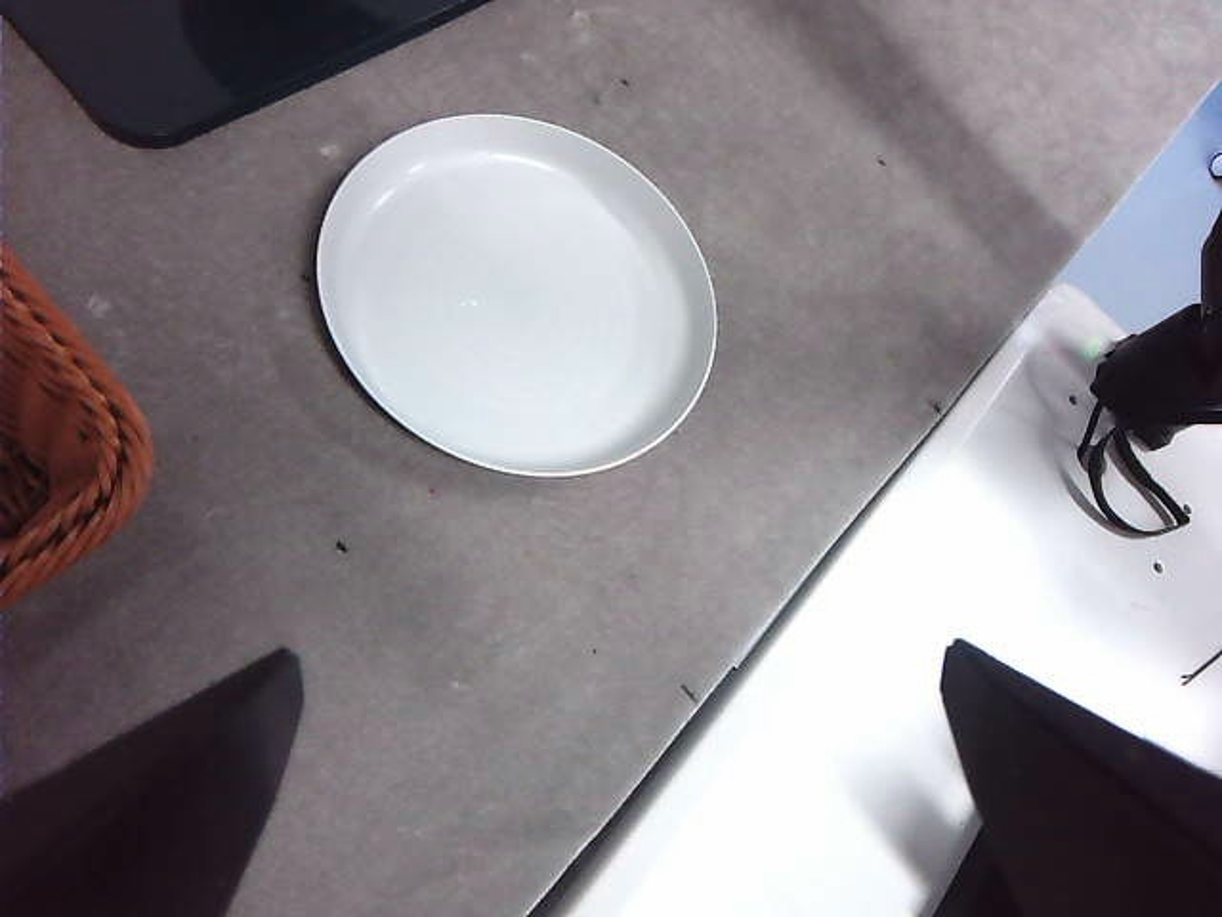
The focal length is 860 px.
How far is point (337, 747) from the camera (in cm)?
32.6
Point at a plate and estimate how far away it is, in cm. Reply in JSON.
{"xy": [516, 291], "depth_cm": 41.3}
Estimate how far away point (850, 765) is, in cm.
39.3
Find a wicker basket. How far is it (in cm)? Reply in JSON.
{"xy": [73, 430], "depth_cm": 28.4}
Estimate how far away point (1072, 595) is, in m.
0.47
